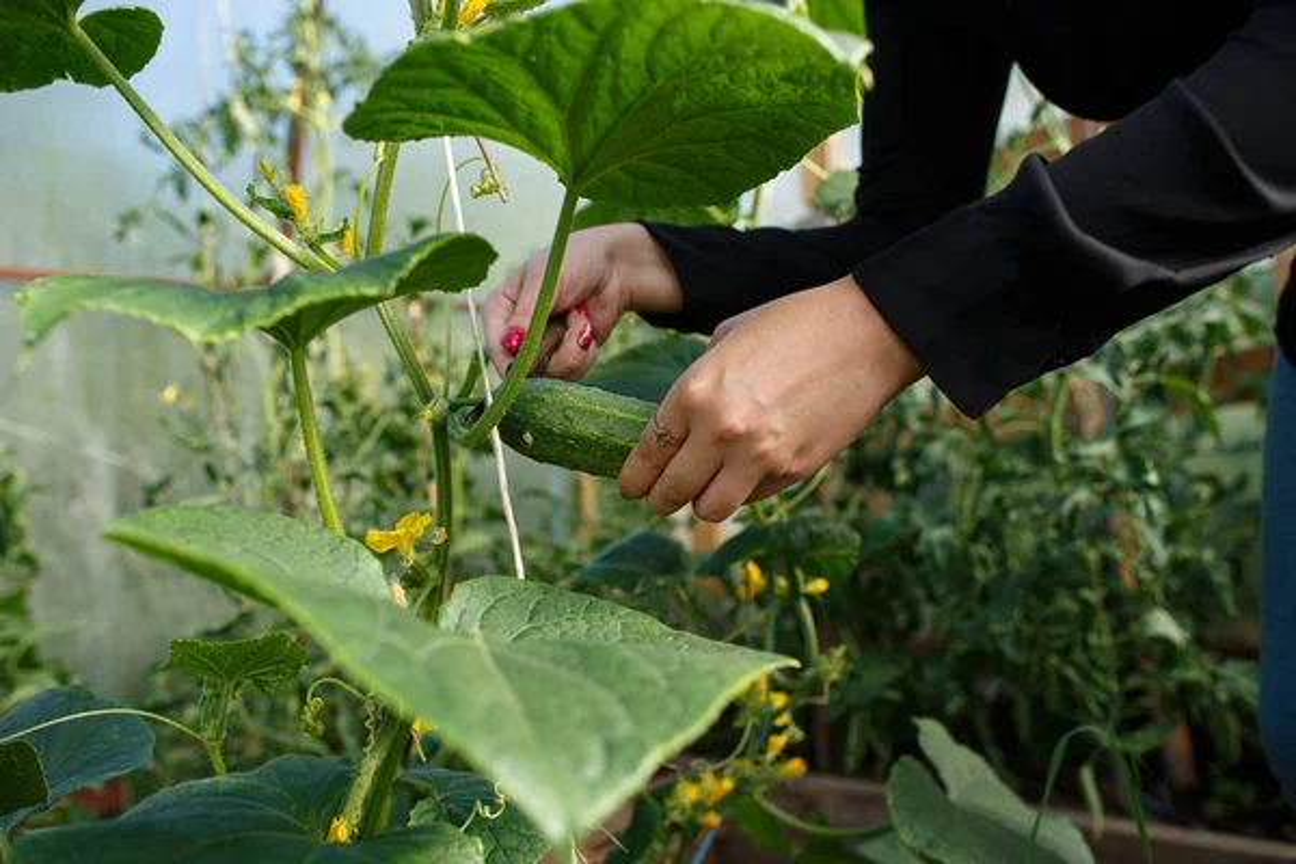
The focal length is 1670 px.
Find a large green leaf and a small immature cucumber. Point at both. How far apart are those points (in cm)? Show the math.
Large green leaf: at (484, 657), depth ~ 53.3 cm
Small immature cucumber: at (575, 426), depth ~ 76.3 cm
Offset across the image ~ 7.7 cm
Depth offset = 76.3 - 53.3 = 23.0 cm
Total distance = sqrt(offset across the image**2 + depth offset**2) = sqrt(7.7**2 + 23.0**2) = 24.3 cm
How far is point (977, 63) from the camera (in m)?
1.086
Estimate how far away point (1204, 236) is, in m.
0.738
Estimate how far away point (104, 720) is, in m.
0.804
